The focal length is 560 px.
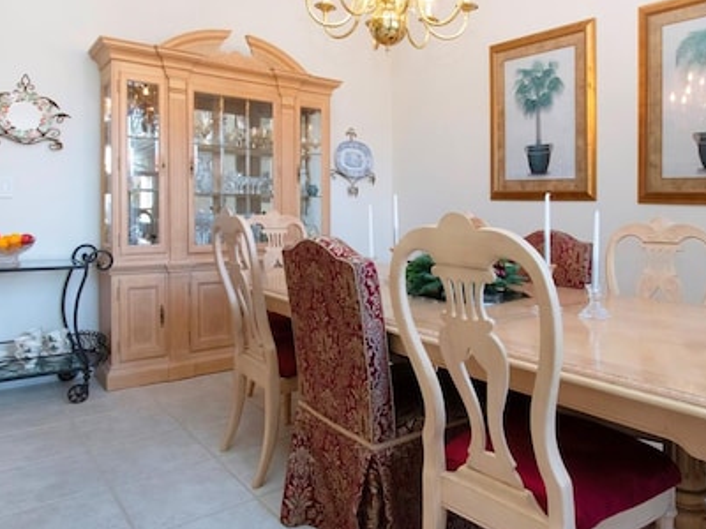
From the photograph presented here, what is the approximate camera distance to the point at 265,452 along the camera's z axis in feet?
7.48

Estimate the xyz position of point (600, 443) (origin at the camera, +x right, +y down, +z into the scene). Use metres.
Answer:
(0.65, 0.46, 1.42)

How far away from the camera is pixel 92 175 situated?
366 cm

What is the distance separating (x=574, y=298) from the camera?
6.97 ft

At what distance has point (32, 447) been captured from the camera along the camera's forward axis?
8.97 ft

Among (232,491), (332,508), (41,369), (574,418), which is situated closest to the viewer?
(574,418)

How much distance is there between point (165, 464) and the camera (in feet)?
8.23

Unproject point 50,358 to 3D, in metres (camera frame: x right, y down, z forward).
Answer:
(-1.67, 0.52, 3.35)

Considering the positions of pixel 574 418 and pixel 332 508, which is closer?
pixel 574 418

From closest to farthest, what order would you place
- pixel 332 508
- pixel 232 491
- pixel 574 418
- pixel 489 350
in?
pixel 489 350 → pixel 574 418 → pixel 332 508 → pixel 232 491

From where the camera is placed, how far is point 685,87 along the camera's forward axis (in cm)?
281

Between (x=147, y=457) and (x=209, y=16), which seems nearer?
(x=147, y=457)

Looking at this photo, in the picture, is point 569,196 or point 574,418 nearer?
point 574,418

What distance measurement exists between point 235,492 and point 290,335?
2.20 ft

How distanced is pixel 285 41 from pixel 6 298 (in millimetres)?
2562

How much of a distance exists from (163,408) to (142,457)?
1.96 feet

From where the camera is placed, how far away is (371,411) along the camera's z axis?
168 centimetres

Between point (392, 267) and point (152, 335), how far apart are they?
263 cm

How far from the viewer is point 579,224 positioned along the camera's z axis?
134 inches

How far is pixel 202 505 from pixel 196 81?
256 cm

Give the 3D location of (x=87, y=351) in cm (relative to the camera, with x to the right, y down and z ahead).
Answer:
(-150, 49, 340)

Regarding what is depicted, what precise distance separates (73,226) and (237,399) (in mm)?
1801

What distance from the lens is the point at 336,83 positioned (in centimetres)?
414
